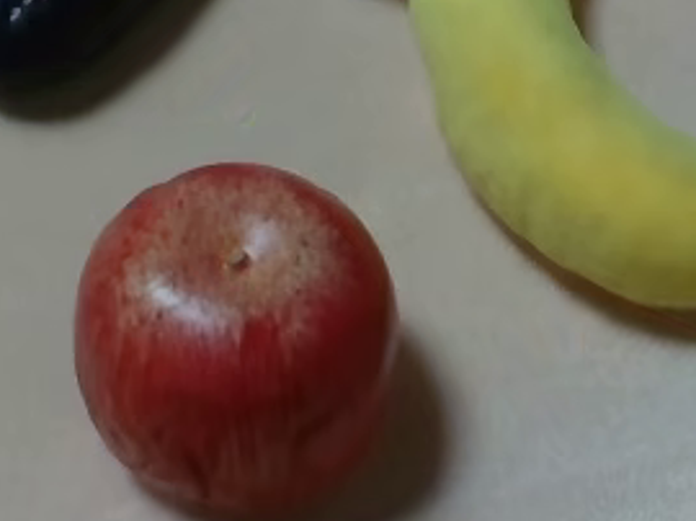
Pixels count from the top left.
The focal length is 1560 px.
**Is distance camera to point (x=50, y=429) smaller than 0.9 m? True or false?**
true

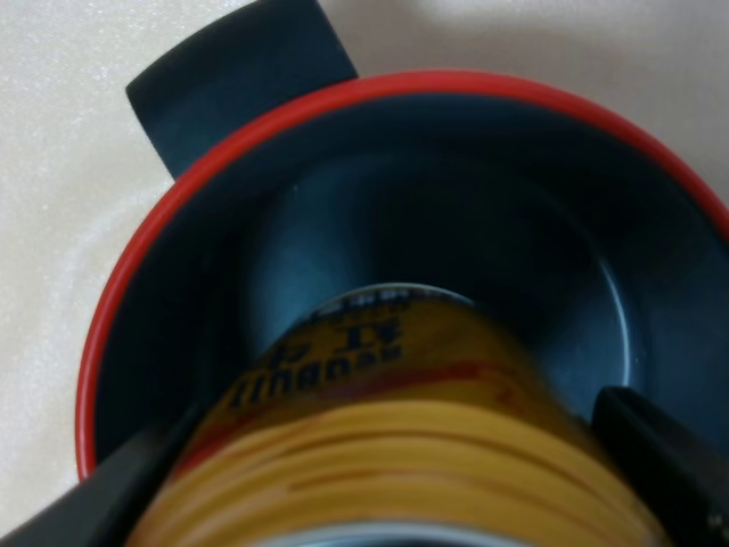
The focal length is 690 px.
**Is distance camera to point (x=427, y=499) smaller than 0.03 m? True or false?**
false

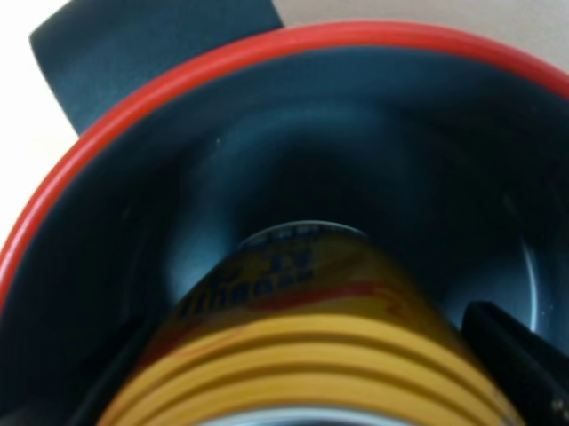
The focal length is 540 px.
**Is distance camera to the can seen at (x=302, y=328) smaller than 0.065 m? True or false?**
false

